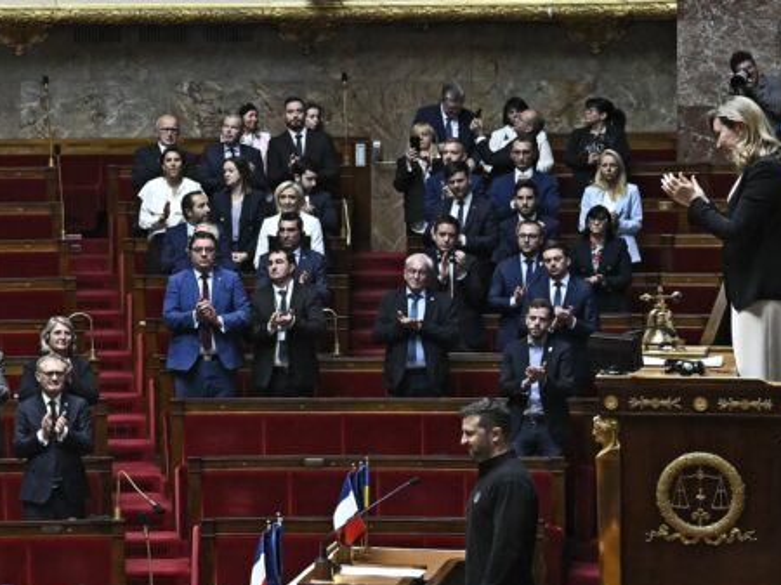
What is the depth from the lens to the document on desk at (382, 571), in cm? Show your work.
Opposite edges: (339, 569), (425, 573)
Actual span across the view ≈ 20.3 cm
Span in the image = √((425 − 339)² + (573 − 569)²) = 86 px
Focal length ≈ 5610 px
Distance from the camera = focal length × actual span ÷ span in the image = 5610 × 20.3 ÷ 86 = 1324.2 cm
